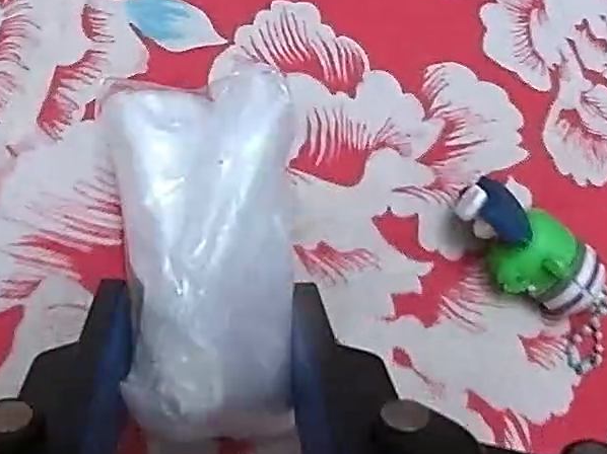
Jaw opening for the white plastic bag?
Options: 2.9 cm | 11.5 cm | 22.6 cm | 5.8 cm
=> 2.9 cm
